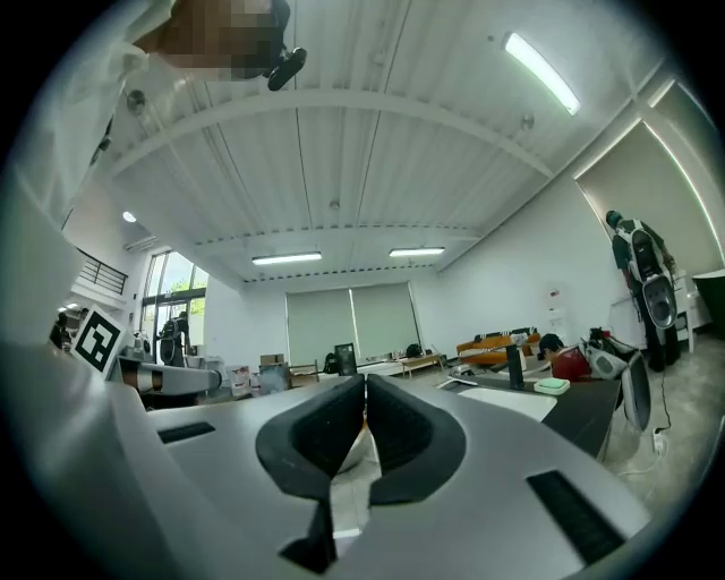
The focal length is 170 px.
What's the distance from my viewpoint to the surface at (480, 258)? Tell me briefly. Looks like 3.50 m.
Estimate the real-world distance between the surface at (480, 258) and the surface at (476, 263). Answer in a sentence. It's about 0.17 m.
What's the camera depth reading for the surface at (515, 244)? Tell me briefly. 2.59 m or so.
How far into the scene is the surface at (332, 207), counting from the camera? Answer in a sentence. The surface at (332, 207) sits about 2.27 m away.
Which is at a greater distance from the camera, the surface at (476, 263) or the surface at (296, 304)? Answer in a sentence. The surface at (296, 304) is deeper.
Give me the direct distance from the surface at (301, 326) to the surface at (296, 304). Answer in a sentence. It comes to 0.64 m.
Looking at this photo, what's the depth of the surface at (301, 326)? Answer in a sentence. Its depth is about 4.31 m.
Using depth, how far is the surface at (461, 363) from the surface at (332, 207)? Tell me briefly. 4.35 m or so.
